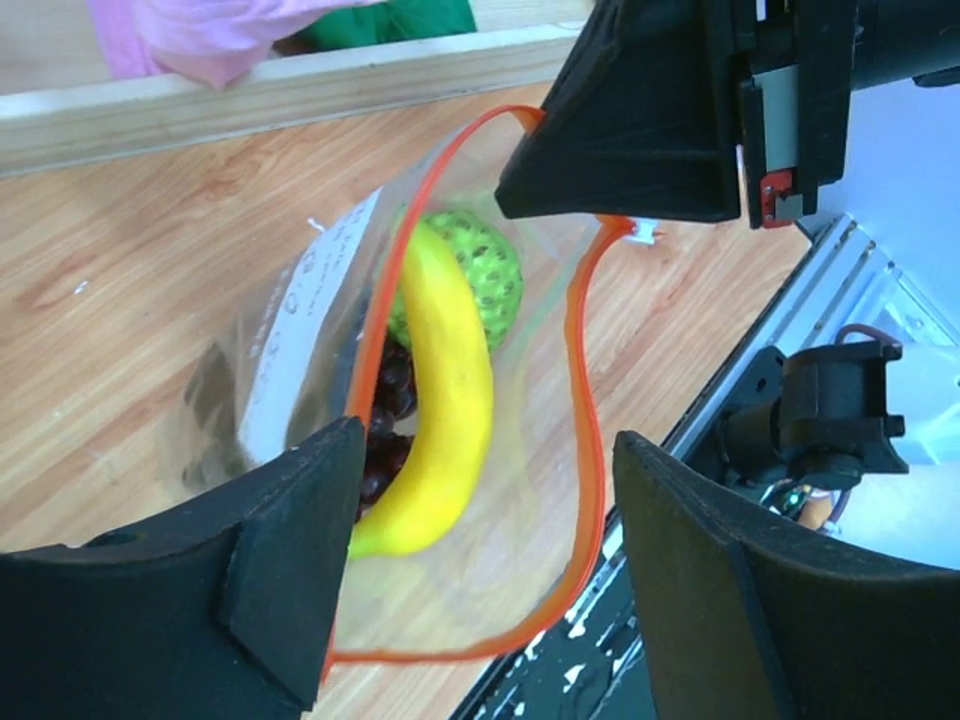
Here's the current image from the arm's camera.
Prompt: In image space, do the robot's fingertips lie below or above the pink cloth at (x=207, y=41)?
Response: Below

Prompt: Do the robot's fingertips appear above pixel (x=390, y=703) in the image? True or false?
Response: True

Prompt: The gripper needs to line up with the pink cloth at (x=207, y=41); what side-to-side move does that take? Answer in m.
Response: 0.117 m to the left

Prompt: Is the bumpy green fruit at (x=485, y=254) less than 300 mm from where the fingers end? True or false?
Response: True

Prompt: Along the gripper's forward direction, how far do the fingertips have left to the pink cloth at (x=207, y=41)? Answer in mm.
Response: About 167 mm

